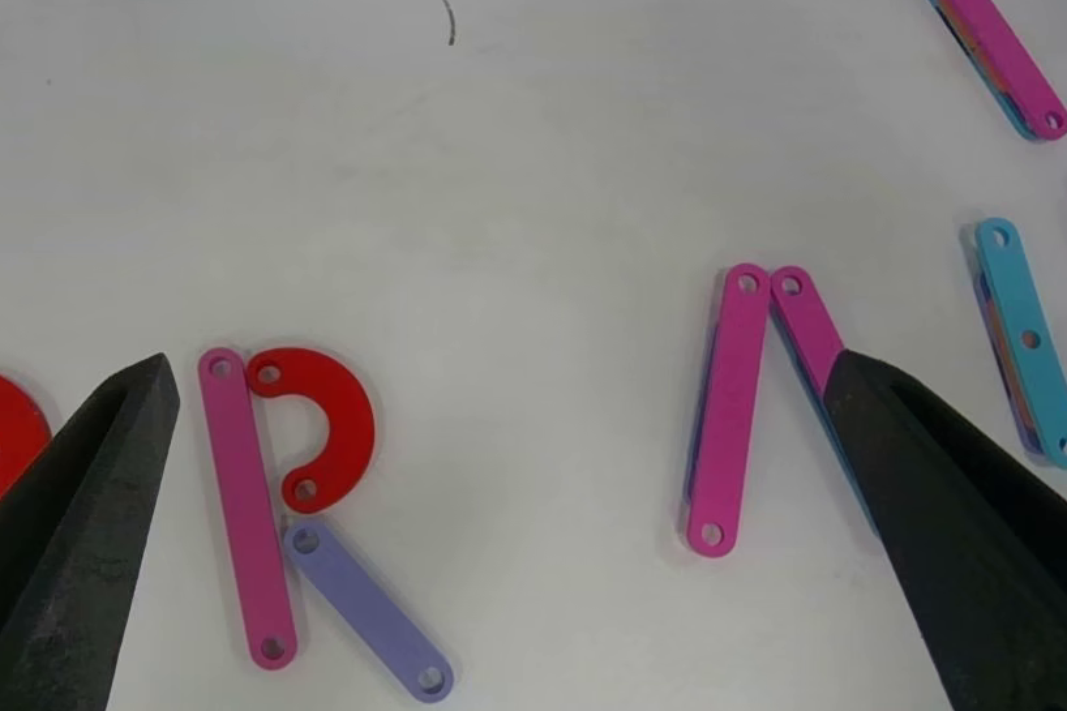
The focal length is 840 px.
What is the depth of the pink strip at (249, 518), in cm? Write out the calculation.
Actual size ≈ 13.1 cm
Edge pixels: (218, 349), (277, 669)
Size in pixels = sqrt((277 - 218)^2 + (669 - 349)^2) = 325 px
Distance from the camera = focal length * actual size / size in pixels = 840 * 13.1 / 325 = 33.9 cm
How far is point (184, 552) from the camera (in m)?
0.330
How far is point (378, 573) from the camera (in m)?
0.335
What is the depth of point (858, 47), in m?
0.436
